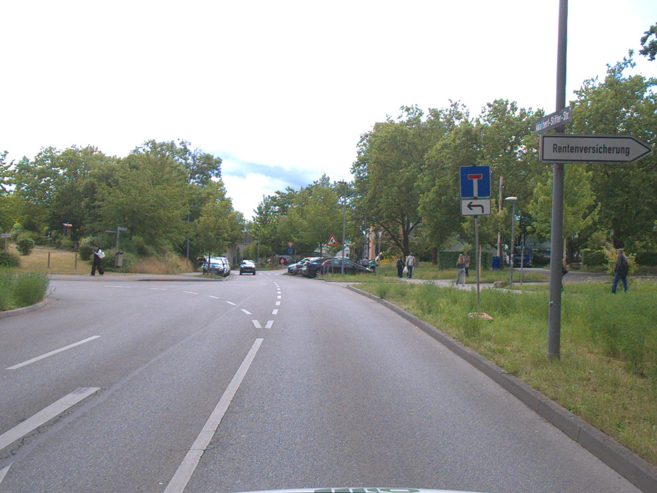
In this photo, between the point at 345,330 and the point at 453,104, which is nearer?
the point at 345,330

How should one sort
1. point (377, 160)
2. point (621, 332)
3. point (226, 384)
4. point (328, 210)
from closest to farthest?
point (226, 384)
point (621, 332)
point (328, 210)
point (377, 160)

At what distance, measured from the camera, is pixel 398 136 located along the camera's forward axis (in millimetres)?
72685

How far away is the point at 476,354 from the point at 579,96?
40548mm

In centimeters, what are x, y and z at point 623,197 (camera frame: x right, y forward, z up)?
(1881, 4206, 298)

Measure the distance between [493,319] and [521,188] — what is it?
1709 inches

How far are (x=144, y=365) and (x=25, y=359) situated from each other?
5.79ft

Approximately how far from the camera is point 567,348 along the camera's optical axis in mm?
9390

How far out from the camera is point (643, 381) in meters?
7.08

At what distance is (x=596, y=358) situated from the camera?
8.37m

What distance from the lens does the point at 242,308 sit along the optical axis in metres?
17.1

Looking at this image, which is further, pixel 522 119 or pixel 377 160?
pixel 377 160

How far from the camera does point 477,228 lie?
4038 centimetres

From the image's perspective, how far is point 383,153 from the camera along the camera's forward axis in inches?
2908

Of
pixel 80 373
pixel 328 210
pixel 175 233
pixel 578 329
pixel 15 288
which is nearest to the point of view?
pixel 80 373

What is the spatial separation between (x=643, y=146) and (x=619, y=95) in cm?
3824

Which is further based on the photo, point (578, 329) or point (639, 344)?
point (578, 329)

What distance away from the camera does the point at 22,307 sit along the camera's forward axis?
1497cm

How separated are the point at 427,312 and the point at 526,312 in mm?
2027

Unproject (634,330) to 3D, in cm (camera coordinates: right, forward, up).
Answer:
(433, 939, -114)

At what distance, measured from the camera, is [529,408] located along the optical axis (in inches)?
257

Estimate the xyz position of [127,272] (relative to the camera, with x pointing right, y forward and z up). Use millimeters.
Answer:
(-12280, 40557, -1480)

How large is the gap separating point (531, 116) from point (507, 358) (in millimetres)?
47030
